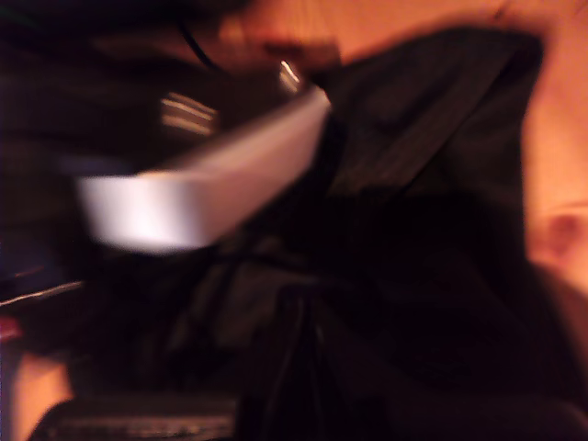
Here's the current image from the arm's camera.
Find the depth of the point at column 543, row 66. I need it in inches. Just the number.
9.3

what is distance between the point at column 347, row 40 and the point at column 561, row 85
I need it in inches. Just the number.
5.0

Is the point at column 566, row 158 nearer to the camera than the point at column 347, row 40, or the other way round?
point at column 566, row 158

